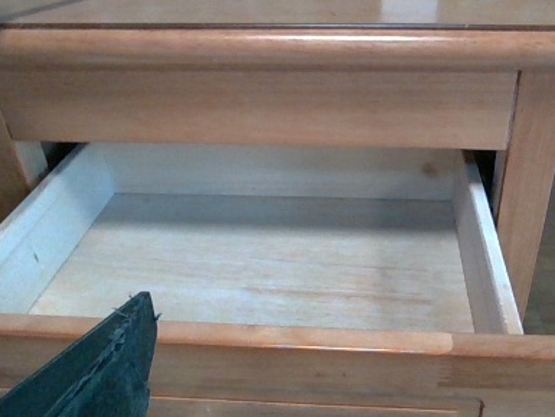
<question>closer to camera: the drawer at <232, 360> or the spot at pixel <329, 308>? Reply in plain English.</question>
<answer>Comparing the drawer at <232, 360> and the spot at pixel <329, 308>, the smaller distance from the camera belongs to the drawer at <232, 360>.</answer>
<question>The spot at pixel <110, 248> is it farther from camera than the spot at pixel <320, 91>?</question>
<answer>Yes</answer>
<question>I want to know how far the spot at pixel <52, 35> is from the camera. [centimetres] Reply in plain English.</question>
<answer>The spot at pixel <52, 35> lies at roughly 39.2cm from the camera.</answer>
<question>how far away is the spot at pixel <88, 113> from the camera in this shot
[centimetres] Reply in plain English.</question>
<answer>The z-distance from the camera to the spot at pixel <88, 113> is 43.0cm.</answer>
